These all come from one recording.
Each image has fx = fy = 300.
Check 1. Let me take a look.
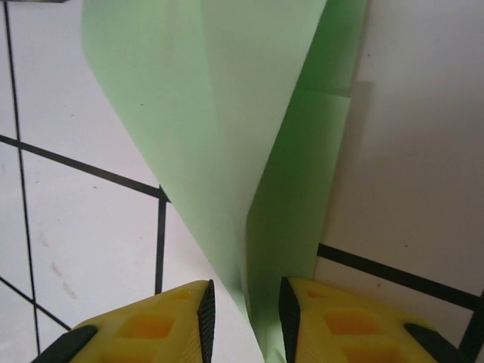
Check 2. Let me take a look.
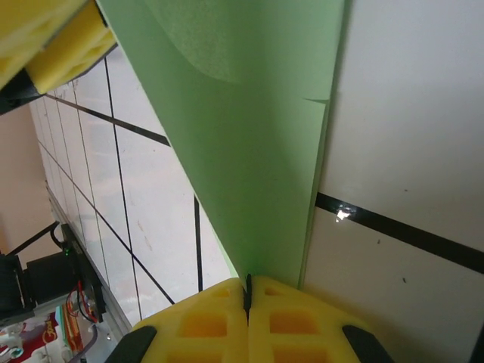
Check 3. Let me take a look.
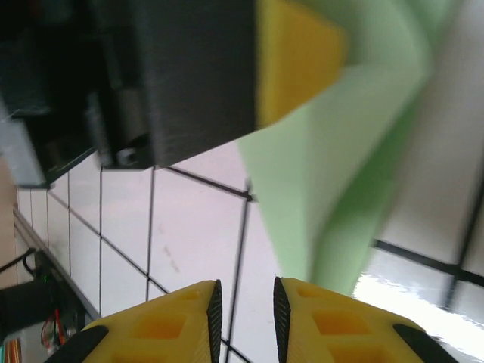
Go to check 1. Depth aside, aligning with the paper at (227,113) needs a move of 0.01 m left and 0.05 m up.
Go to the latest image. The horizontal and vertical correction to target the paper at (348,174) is 0.04 m right and 0.02 m up.
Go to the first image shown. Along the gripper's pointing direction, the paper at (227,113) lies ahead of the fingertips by 0.02 m.
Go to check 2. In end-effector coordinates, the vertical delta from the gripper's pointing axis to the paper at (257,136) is 0.05 m up.
